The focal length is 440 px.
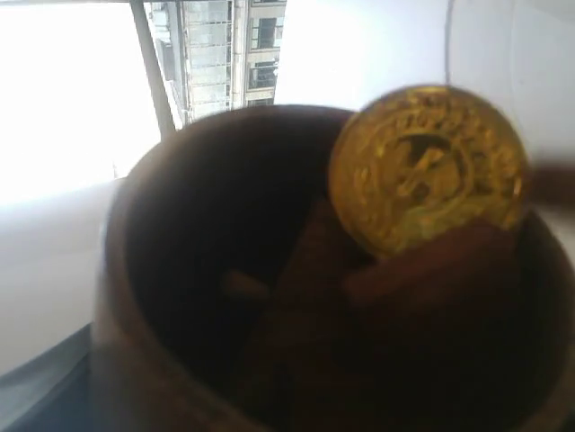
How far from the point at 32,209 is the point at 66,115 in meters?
1.318

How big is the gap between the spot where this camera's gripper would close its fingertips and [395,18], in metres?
0.309

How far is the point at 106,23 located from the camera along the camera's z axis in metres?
1.869

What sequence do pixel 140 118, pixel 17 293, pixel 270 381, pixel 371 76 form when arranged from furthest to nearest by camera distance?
pixel 140 118 → pixel 17 293 → pixel 371 76 → pixel 270 381

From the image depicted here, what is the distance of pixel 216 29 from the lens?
3.327 metres

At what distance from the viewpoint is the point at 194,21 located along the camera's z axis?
10.648 ft

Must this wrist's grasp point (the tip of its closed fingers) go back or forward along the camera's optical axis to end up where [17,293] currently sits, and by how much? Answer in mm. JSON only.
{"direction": "forward", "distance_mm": 419}

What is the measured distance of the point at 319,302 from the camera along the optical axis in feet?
0.305

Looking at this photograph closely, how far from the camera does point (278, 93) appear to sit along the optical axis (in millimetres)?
691

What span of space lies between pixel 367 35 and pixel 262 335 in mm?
368

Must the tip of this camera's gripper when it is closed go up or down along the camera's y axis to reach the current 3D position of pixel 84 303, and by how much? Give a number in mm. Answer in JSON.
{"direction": "down", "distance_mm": 99}

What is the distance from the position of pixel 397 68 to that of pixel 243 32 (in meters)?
3.251

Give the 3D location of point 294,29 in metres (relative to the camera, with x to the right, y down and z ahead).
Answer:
(0.010, -0.215, 0.573)

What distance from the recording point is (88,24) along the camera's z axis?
184.4cm

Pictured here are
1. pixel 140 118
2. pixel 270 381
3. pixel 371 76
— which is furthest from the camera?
pixel 140 118

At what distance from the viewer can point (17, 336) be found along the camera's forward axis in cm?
51.2

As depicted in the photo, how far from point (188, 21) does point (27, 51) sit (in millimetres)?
1711

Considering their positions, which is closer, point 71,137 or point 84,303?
point 84,303

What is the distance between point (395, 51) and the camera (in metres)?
0.368

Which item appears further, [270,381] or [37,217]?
[37,217]

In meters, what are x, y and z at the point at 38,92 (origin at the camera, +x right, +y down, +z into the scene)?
(-0.955, -0.398, 1.717)

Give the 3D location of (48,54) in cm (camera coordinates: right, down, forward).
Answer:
(-93.0, -55.1, 174.2)

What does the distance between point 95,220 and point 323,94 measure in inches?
13.79

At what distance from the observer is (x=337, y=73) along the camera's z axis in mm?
479

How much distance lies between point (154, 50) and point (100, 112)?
39.5 centimetres

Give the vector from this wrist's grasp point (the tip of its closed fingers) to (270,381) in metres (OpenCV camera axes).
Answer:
(-0.004, -0.001, -0.046)

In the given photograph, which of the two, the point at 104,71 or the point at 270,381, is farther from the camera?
the point at 104,71
